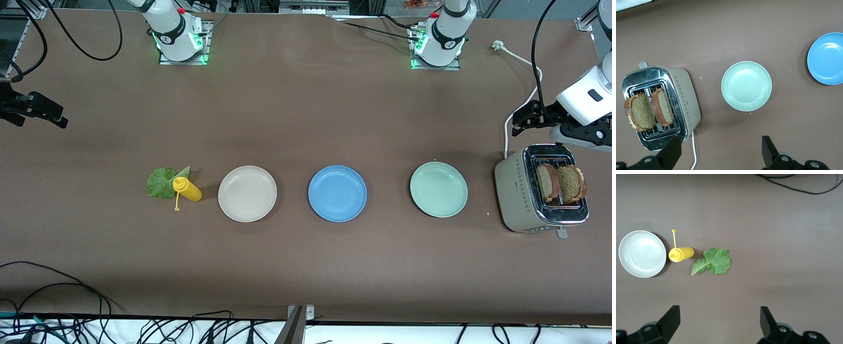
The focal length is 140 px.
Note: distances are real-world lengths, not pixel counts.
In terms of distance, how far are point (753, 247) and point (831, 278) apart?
366mm

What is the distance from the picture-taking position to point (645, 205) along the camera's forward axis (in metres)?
0.565

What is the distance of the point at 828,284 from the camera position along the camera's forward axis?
593 mm

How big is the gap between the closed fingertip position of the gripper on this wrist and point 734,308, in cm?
47.6

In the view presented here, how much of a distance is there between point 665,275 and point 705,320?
0.883ft

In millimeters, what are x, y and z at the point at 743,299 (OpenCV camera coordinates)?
(58, 177, 606)

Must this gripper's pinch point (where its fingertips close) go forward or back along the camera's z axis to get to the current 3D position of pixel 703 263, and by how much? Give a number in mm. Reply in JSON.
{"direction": "forward", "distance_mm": 403}

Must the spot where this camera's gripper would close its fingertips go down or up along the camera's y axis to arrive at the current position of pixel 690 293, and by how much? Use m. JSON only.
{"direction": "down", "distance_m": 0.091}

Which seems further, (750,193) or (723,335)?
(723,335)

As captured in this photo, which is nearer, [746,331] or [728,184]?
[728,184]

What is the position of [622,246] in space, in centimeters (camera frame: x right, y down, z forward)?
(-44.9, -5.5, 56.6)

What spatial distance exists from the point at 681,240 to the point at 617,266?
311 mm

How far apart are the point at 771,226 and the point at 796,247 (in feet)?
0.457

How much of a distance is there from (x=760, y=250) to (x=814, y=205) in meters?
0.288

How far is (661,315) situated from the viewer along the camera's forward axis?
62.1 cm

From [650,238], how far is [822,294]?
0.779 metres

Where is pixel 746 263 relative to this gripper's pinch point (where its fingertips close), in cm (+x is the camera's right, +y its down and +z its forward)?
(7.9, -4.2, 42.4)

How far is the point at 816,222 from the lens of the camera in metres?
0.564

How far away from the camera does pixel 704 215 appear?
1.861 feet

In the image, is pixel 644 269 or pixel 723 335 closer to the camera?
pixel 644 269

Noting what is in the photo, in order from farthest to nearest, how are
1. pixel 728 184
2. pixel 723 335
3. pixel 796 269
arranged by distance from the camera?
pixel 723 335 → pixel 796 269 → pixel 728 184

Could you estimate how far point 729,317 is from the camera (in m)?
0.616

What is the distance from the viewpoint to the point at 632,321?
62.6 cm

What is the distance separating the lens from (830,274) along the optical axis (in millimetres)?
588

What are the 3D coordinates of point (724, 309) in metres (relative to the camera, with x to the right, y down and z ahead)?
(-0.027, 0.222, 0.613)

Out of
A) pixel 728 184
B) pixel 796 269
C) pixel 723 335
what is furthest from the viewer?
pixel 723 335

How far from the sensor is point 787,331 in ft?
0.334
